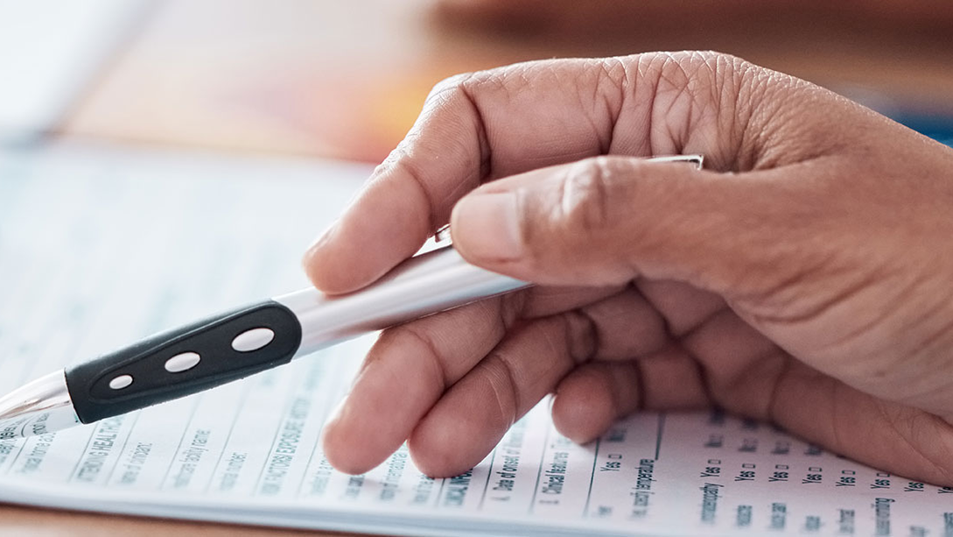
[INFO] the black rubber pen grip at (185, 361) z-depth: 30.2 centimetres
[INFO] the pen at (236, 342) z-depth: 30.3 centimetres
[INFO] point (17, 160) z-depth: 43.2 centimetres
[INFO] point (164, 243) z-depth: 39.2 centimetres
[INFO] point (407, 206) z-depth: 31.5 centimetres
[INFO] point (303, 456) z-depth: 31.0 centimetres
